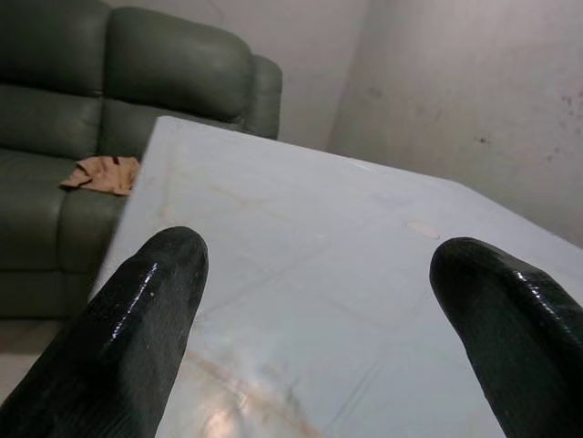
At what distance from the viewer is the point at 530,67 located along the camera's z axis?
0.924 meters

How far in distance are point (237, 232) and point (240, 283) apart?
0.087 metres

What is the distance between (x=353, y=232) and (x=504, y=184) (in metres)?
0.697

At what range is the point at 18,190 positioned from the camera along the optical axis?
2.847 feet

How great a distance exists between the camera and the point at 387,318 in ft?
0.997

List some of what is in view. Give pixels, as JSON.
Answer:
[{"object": "grey wall", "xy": [474, 90]}]

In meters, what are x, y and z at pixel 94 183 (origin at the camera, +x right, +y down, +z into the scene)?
(-0.516, -0.086, 0.941)

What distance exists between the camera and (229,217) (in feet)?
1.302

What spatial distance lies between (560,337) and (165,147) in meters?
0.569

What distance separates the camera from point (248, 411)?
194mm

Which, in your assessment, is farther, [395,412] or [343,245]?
[343,245]

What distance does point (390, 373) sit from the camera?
246 mm

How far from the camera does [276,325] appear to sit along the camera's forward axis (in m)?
0.261

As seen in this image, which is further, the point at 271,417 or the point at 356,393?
the point at 356,393

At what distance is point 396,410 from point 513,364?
0.569ft

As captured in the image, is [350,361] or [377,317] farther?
[377,317]

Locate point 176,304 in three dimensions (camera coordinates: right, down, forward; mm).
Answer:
(-25, 19, 79)

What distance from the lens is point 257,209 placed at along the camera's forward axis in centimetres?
43.8
